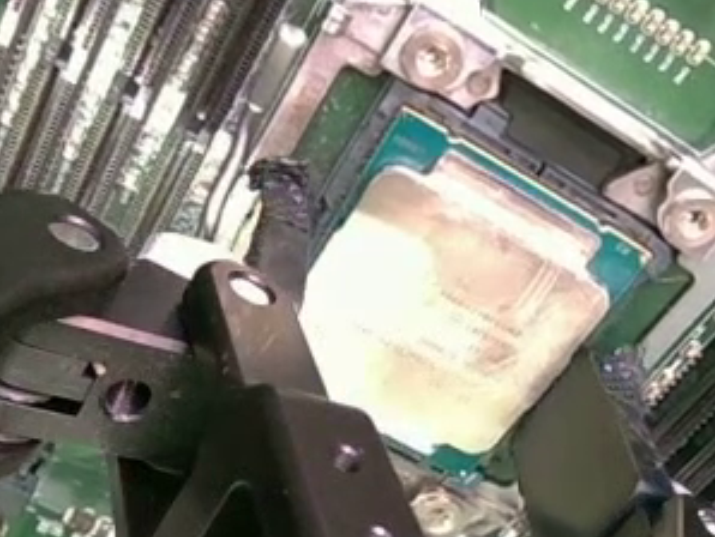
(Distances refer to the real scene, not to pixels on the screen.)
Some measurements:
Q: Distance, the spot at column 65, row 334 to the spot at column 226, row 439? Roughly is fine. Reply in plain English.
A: A string stretched from the spot at column 65, row 334 to the spot at column 226, row 439 would measure 23mm.
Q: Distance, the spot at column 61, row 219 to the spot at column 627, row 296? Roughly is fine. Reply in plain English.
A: A string stretched from the spot at column 61, row 219 to the spot at column 627, row 296 would measure 89mm.
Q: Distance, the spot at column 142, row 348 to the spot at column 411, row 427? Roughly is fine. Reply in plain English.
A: A string stretched from the spot at column 142, row 348 to the spot at column 411, row 427 would measure 68mm.
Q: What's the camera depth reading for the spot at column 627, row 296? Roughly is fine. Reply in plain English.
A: The spot at column 627, row 296 sits 152mm from the camera.
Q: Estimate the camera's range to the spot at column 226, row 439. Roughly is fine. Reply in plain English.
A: The camera is separated from the spot at column 226, row 439 by 93mm.
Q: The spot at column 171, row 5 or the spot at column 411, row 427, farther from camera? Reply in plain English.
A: Out of the spot at column 171, row 5 and the spot at column 411, row 427, the one further from the camera is the spot at column 411, row 427.
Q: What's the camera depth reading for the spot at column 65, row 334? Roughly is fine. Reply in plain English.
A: Measured from the camera, the spot at column 65, row 334 is 102mm away.
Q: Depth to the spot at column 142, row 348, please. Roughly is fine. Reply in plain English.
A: The spot at column 142, row 348 has a depth from the camera of 105mm.
